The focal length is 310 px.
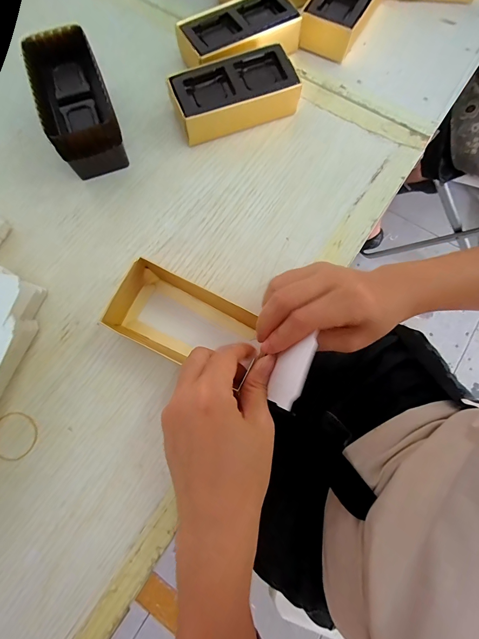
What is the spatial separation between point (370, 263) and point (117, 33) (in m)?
0.90

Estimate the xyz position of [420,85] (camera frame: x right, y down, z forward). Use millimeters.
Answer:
(190, -246, 321)

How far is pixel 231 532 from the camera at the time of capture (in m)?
0.16

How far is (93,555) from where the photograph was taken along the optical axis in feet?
0.69

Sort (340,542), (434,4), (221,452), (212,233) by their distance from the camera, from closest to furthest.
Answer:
(221,452)
(212,233)
(340,542)
(434,4)

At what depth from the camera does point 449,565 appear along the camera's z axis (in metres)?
0.20

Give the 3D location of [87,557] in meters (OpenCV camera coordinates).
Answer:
(-0.104, 0.163, 0.209)

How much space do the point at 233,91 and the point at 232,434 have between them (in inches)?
11.71

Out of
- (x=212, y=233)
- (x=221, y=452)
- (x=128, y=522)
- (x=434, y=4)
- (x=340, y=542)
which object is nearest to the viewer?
(x=221, y=452)

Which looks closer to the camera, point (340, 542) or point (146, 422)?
point (146, 422)

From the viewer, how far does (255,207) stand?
0.28 meters

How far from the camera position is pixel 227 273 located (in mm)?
264

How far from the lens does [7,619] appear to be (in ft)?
0.65

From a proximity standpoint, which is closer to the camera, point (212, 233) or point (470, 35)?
point (212, 233)

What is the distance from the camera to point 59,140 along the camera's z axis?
0.817 feet

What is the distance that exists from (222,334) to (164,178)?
0.17 m

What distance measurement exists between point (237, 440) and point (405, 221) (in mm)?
1183

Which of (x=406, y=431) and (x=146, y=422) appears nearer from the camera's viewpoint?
(x=146, y=422)

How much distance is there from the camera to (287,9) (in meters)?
0.31

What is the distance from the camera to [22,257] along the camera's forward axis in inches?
10.63

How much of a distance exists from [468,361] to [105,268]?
3.640 feet

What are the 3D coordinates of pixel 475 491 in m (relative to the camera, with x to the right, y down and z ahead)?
(0.165, 0.120, 0.214)

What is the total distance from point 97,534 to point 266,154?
346 mm
